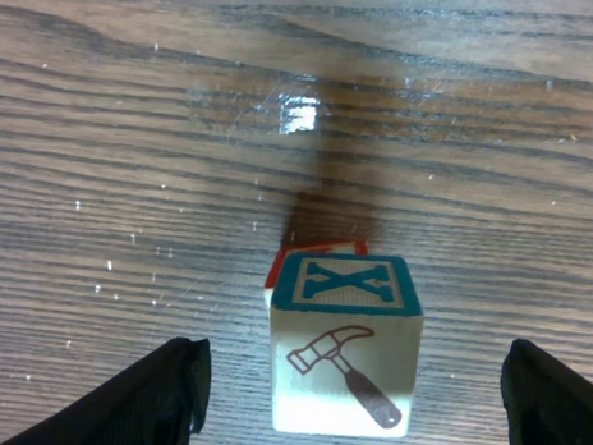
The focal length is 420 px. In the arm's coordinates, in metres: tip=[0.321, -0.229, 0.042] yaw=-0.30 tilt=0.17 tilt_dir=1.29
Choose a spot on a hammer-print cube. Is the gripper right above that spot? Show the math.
Hammer-print cube: at (346, 311)
Spot straight below the gripper: (336, 363)
Offset right in the image ≈ 0.002 m
Offset up in the image ≈ 0.017 m
Image right, in the arm's axes = (cos(yaw), sin(yaw)) = (cos(-0.30), sin(-0.30)) = (0.955, -0.296)
Image up, in the arm's axes = (-sin(yaw), cos(yaw)) = (0.296, 0.955)
Move = offset right · image right + offset up · image up = 0.002 · (0.955, -0.296) + 0.017 · (0.296, 0.955) = (0.007, 0.016) m
Goal = tip + move = (0.321, -0.229) + (0.007, 0.016) = (0.328, -0.213) m
Length of the move = √(0.007² + 0.016²) = 0.017 m
Lined up (within 0.02 m)? 0.017 < 0.02, so yes
